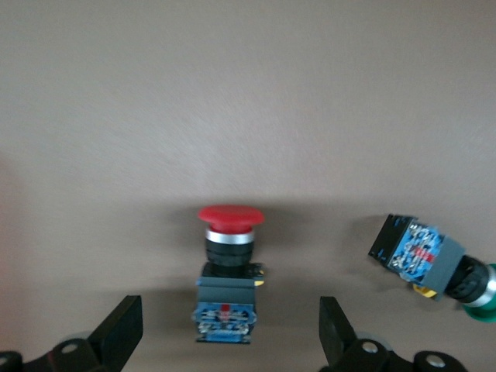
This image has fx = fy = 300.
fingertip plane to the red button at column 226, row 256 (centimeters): 1
